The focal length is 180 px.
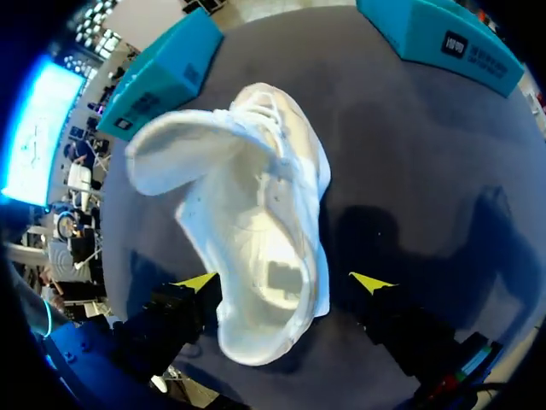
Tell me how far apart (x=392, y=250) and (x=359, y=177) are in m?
0.091

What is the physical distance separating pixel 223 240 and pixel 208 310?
0.072 meters

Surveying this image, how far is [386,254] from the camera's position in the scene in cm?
17.2

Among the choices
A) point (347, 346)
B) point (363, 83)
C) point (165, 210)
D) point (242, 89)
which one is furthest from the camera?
point (165, 210)

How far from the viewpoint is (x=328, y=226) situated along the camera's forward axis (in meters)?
0.195

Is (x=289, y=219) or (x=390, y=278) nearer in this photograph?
(x=289, y=219)

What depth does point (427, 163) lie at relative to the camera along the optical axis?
0.164 m

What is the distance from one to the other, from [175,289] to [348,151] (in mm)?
210

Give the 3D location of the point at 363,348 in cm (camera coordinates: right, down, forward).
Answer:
(10.0, 17.6, 16.1)

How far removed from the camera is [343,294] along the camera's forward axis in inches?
7.11

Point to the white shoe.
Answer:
(256, 196)

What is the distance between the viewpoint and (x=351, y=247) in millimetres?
185

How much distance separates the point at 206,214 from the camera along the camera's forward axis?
0.428ft

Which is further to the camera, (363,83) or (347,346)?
(363,83)

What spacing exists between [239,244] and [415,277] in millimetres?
198

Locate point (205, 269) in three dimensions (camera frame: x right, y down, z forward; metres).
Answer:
(-0.119, 0.088, 0.238)

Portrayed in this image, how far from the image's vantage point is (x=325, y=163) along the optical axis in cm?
18.7

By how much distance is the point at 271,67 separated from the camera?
0.245 meters
